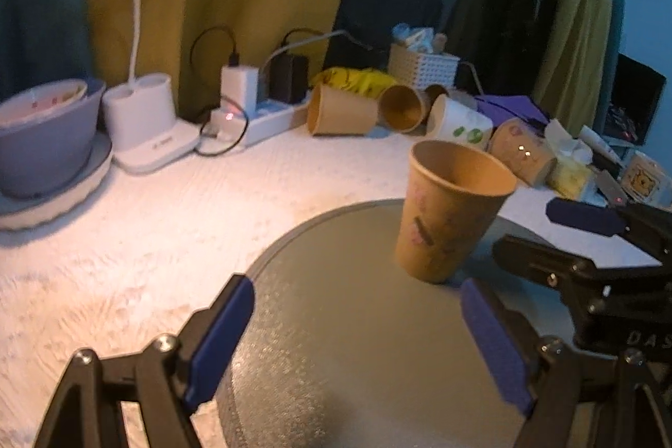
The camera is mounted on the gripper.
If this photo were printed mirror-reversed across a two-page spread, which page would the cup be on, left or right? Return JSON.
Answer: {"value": "left"}
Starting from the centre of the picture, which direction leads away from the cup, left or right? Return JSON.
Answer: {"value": "left"}
